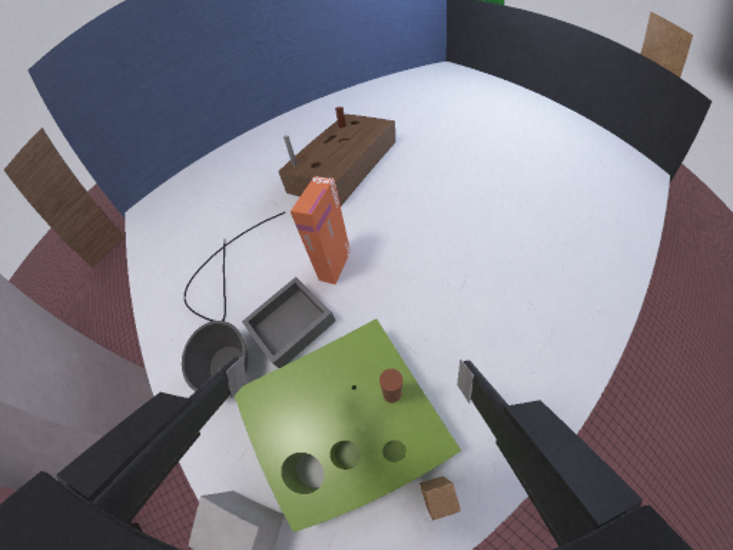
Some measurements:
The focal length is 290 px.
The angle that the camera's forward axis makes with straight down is 34°.
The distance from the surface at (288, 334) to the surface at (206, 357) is 10.5 cm.
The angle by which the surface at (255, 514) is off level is 90°.
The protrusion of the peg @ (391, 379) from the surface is 5.8 cm.
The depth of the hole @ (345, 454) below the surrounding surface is 2.1 cm.
